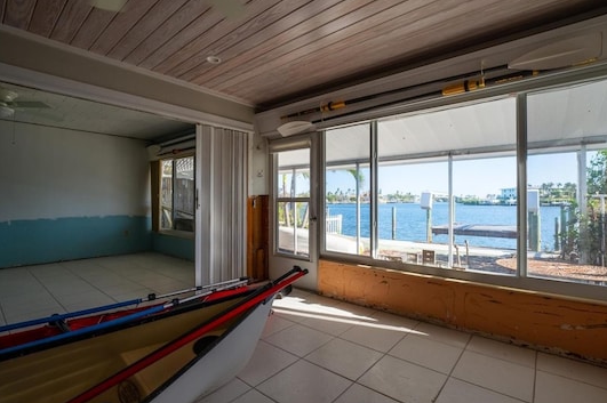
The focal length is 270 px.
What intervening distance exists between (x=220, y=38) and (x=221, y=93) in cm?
128

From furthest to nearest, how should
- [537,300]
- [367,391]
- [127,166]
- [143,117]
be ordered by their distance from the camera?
[127,166] → [143,117] → [537,300] → [367,391]

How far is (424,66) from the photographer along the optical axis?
259 cm

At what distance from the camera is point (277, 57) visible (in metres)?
2.64

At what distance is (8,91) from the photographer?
11.6 ft

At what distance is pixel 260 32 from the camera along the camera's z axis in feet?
7.28

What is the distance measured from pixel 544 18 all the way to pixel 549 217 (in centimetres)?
157

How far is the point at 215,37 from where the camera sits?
2292mm

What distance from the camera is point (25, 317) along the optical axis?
2841 millimetres

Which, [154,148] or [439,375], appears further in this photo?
[154,148]

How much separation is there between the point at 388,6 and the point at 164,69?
7.48ft

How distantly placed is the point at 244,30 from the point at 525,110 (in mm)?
2451

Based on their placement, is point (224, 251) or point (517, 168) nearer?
point (517, 168)

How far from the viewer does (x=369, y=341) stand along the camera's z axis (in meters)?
2.35

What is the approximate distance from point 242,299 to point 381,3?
2169 mm

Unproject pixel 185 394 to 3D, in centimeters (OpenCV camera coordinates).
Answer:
(-58, 95, 137)

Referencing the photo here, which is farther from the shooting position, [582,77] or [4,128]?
[4,128]

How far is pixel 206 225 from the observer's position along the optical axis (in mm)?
3493

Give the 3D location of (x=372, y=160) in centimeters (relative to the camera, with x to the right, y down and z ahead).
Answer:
(83, -49, 326)

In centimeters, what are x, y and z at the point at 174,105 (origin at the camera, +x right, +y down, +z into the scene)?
(-146, -109, 314)

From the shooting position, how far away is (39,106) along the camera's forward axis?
3737mm

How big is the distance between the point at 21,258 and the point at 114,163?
2331 millimetres

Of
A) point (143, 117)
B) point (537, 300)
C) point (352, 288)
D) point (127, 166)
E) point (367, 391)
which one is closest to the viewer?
point (367, 391)
